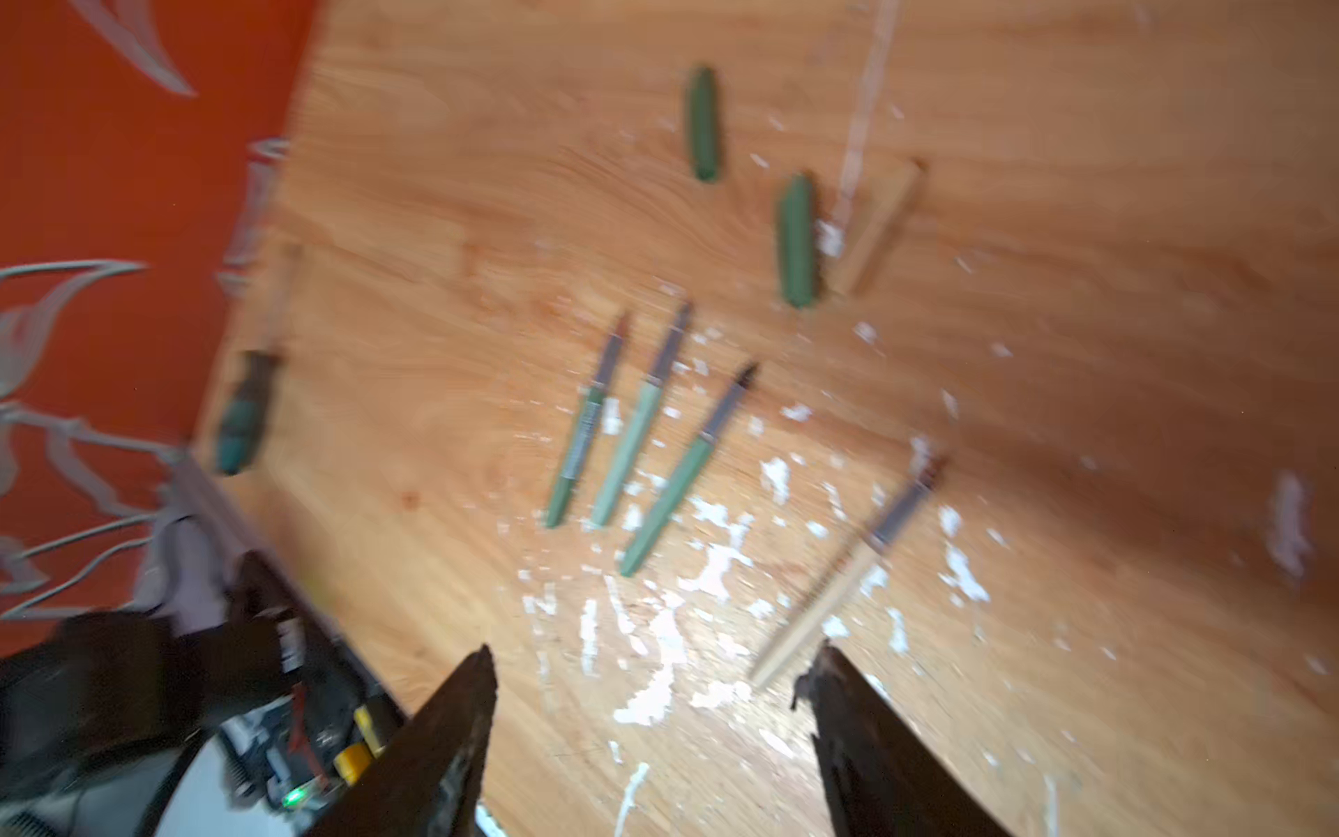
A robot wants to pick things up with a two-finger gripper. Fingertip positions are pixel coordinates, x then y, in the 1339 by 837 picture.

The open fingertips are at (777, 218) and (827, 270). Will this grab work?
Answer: No

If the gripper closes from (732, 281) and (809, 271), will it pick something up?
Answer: No

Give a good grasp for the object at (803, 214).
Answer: [[763, 251], [842, 234]]

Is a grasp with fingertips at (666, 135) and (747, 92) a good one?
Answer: Yes

